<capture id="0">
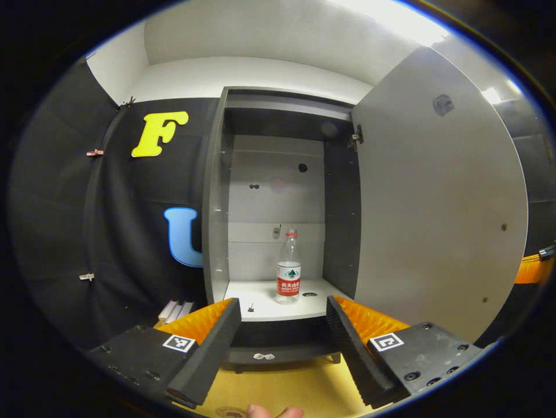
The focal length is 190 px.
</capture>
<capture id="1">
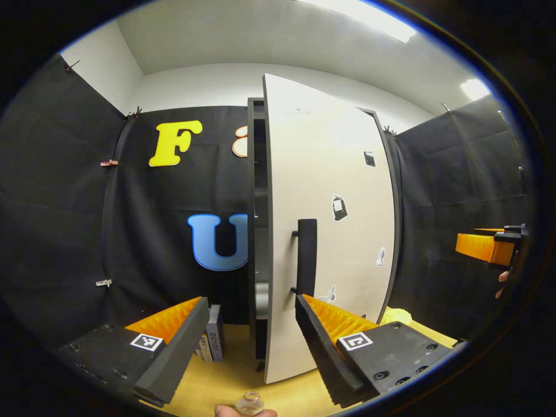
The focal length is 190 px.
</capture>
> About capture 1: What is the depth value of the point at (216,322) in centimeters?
42.9 cm.
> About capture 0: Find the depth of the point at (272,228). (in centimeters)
65.6 cm.
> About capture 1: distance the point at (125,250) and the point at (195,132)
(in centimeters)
80.2 cm.
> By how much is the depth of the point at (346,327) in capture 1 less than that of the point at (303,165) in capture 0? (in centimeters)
61.0 cm.
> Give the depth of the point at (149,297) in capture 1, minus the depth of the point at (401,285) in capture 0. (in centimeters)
43.9 cm.
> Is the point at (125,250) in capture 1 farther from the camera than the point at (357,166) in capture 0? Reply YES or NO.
YES.
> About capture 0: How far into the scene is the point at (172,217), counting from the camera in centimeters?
73.1 cm.
